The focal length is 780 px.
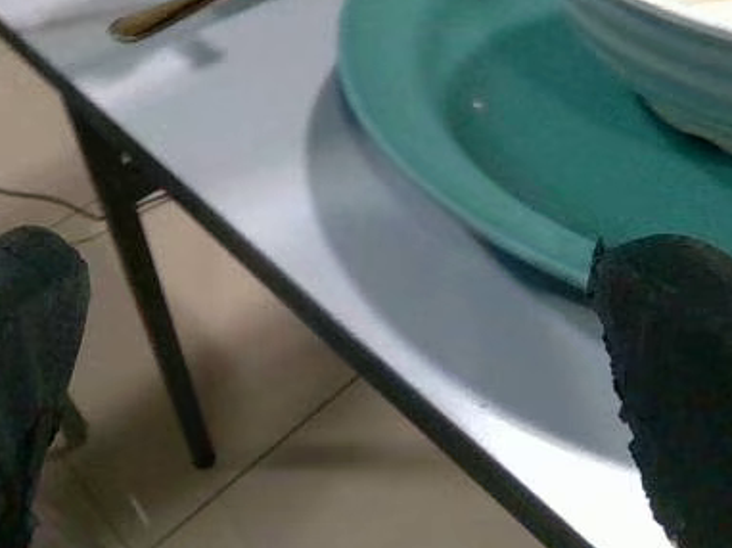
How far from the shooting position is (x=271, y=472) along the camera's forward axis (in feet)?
2.904

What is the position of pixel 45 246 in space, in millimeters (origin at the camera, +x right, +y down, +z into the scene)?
(-37, -3, 87)

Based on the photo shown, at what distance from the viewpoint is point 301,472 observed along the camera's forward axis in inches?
34.83

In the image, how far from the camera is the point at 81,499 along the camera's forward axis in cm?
86.5

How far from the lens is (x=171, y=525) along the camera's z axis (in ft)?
2.816

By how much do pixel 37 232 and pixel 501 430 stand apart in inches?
5.09

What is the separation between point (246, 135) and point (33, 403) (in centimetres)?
19.4

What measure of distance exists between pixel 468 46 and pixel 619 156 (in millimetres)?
65

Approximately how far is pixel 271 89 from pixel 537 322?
132 millimetres

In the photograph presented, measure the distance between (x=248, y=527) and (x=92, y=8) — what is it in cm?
66.4

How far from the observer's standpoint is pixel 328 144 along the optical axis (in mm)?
254

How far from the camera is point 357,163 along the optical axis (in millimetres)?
246

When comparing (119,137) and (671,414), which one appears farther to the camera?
(119,137)

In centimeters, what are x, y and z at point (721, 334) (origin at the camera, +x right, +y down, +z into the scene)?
(3.3, 0.5, 7.6)

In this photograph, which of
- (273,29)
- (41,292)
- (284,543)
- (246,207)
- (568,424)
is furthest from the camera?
(284,543)

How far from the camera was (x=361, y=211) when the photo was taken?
23.5 centimetres

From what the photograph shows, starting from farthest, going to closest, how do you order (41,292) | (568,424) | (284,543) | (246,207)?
1. (284,543)
2. (246,207)
3. (568,424)
4. (41,292)

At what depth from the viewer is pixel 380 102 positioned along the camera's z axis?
0.754 ft

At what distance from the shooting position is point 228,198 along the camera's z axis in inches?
9.64

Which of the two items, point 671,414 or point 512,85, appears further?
point 512,85

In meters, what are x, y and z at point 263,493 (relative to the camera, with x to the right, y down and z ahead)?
(-0.115, 0.242, 0.875)

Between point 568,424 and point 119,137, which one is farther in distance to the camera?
point 119,137

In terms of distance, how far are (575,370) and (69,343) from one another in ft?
0.453
